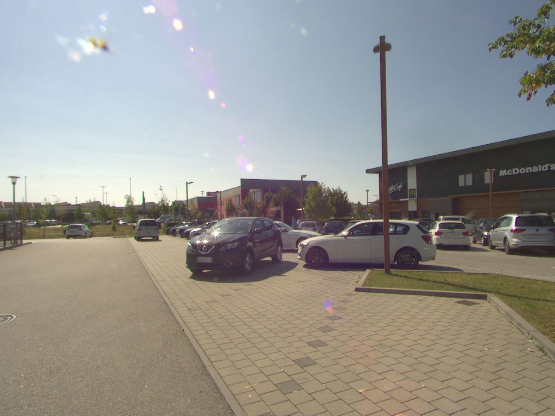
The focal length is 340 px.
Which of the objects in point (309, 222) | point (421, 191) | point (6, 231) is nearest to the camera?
point (6, 231)

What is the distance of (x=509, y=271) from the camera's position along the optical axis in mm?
9563

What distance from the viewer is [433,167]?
1841 inches

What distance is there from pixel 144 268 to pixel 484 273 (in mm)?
9949

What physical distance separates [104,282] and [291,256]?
7.23 meters

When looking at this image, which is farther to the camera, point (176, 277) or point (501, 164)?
point (501, 164)

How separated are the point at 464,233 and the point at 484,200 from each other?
28.6 meters

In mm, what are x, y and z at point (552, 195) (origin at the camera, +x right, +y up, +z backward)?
(26763, 1188, -32662)

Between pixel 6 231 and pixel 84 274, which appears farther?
pixel 6 231

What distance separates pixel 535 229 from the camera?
13.3m

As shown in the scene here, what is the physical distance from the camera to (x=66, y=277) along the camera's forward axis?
29.8 ft

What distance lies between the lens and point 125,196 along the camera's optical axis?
72151mm

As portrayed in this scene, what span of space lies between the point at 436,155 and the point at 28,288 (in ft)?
149

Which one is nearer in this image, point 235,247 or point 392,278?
point 392,278

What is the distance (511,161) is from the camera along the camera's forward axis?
37260mm

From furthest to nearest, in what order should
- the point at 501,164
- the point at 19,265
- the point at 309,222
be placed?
1. the point at 501,164
2. the point at 309,222
3. the point at 19,265

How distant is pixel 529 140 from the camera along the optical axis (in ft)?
112

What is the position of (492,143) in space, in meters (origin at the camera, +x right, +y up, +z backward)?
(23.62, 6.82, -37.10)

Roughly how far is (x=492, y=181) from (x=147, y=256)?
3162 cm

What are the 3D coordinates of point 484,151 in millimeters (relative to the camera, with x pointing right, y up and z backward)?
(23768, 6216, -38804)

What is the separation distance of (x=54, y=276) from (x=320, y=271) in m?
7.31

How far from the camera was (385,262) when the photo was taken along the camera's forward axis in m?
9.96

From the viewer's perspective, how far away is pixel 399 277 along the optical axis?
8179 millimetres
